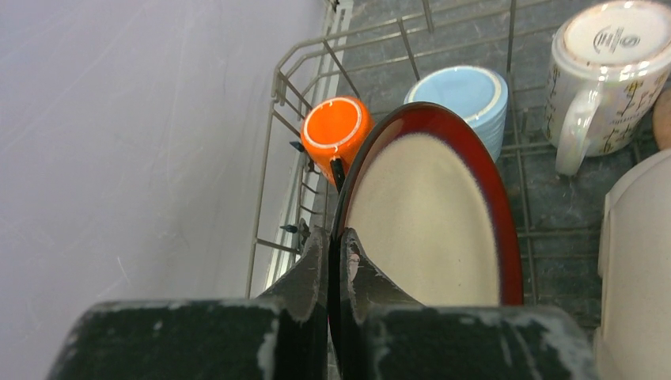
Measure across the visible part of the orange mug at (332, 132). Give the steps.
Real size ≈ 8.5 cm
Opposite edges: (316, 164), (352, 97)
Size in the image = sqrt((352 - 316)^2 + (164 - 97)^2) = 76 px
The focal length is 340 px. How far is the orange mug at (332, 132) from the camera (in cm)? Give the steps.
Distance = focal length * real size / size in the image = 340 * 8.5 / 76 = 38.0 cm
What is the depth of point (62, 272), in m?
0.29
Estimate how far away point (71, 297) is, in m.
0.30
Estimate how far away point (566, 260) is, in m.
0.37
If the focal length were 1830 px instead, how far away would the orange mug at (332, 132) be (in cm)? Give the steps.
Distance = focal length * real size / size in the image = 1830 * 8.5 / 76 = 204.7 cm
